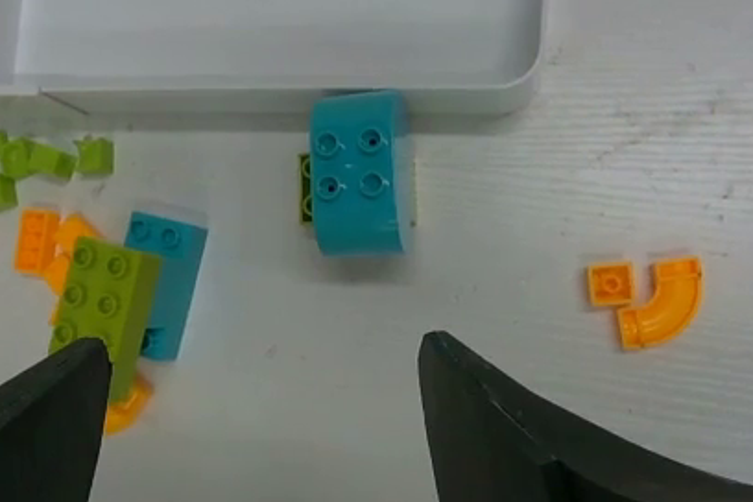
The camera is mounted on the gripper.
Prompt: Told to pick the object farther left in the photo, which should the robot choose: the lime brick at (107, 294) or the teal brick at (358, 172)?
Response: the lime brick

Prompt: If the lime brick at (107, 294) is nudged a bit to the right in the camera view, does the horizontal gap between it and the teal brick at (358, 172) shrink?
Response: yes

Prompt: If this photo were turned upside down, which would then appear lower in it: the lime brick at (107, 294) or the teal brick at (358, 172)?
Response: the teal brick

